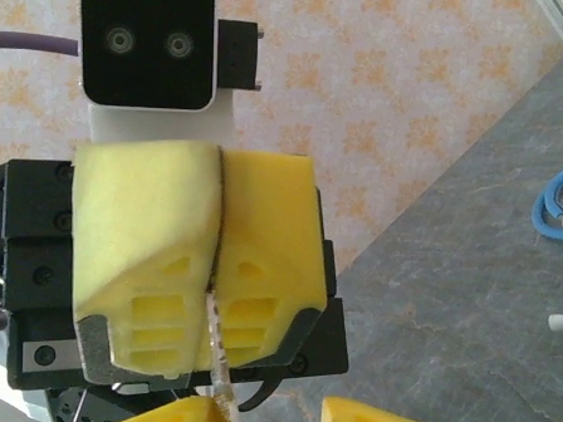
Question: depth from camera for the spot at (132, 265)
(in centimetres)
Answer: 7.9cm.

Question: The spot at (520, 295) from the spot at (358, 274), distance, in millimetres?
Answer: 239mm.

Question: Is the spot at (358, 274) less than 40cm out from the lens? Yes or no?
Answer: No.

